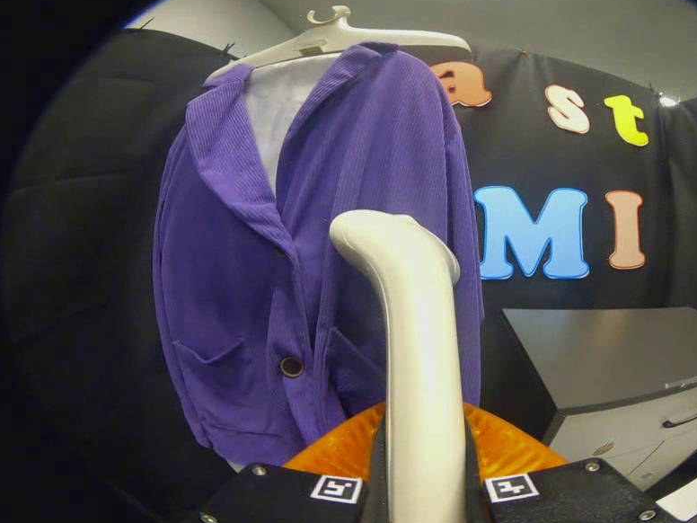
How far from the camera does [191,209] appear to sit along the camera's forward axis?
0.274 meters

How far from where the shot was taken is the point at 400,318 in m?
0.122

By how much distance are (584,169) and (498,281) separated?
1.635 feet

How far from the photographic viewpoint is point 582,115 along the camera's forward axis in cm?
62.1

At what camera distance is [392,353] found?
118 mm

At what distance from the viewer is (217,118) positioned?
262 millimetres

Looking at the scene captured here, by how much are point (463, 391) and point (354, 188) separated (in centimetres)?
24.1

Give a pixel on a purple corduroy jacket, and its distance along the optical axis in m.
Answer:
[261, 258], 0.260 m

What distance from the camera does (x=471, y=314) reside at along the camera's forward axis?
24.9 cm

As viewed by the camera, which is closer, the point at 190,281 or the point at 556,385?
the point at 556,385

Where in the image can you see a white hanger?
(328, 38)

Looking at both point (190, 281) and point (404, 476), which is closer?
point (404, 476)

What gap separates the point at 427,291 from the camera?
12.5 centimetres

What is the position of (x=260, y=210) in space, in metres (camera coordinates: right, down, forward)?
(-0.080, -0.051, 0.249)

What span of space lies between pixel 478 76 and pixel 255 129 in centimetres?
81.1

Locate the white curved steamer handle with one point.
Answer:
(414, 367)

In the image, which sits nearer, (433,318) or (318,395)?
(433,318)

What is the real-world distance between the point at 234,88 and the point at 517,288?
804 mm

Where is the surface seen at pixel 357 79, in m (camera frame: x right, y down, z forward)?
(-0.005, -0.204, 0.237)

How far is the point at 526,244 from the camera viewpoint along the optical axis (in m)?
0.689
